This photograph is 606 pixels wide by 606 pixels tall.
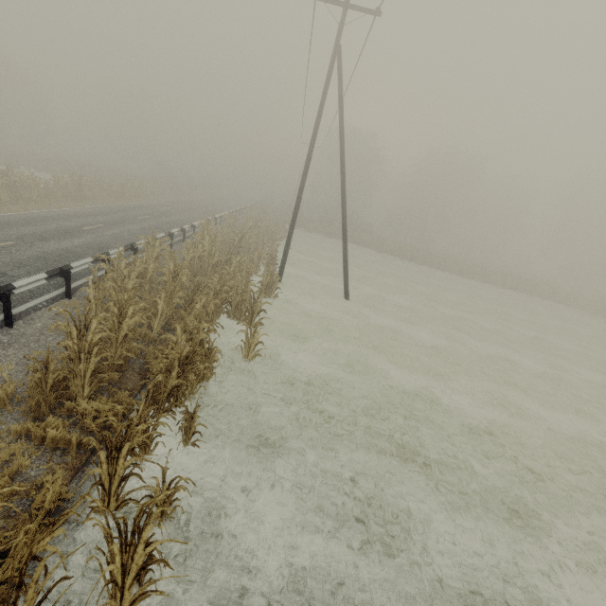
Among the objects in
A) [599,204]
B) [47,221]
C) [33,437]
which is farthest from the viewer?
[599,204]

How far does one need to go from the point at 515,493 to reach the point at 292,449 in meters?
5.28

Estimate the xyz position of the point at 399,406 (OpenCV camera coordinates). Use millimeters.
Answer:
(2860, 3085, 9016)

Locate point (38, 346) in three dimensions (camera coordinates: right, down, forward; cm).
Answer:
(-593, 96, 679)

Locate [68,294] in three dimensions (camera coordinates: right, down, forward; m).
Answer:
(-6.88, -0.26, 8.89)

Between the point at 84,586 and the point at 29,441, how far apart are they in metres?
2.29

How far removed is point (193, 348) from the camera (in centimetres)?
597

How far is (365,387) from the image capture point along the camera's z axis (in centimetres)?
951

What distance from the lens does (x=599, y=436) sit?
1021 centimetres

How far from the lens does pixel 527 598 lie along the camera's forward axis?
16.1ft

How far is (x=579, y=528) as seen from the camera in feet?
21.3

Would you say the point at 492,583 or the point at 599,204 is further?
the point at 599,204

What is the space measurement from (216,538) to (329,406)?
13.8 feet

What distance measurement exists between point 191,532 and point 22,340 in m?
5.81

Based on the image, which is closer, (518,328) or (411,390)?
(411,390)

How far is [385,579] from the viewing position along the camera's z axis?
4633 mm

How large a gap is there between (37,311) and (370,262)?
2928cm

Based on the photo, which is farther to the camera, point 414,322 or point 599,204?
point 599,204

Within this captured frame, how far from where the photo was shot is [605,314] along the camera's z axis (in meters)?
31.5

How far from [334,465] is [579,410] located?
11.3 meters

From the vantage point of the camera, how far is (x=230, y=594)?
400 cm

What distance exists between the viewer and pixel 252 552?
4.51 meters

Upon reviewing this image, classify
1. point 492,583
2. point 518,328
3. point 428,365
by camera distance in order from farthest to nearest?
1. point 518,328
2. point 428,365
3. point 492,583
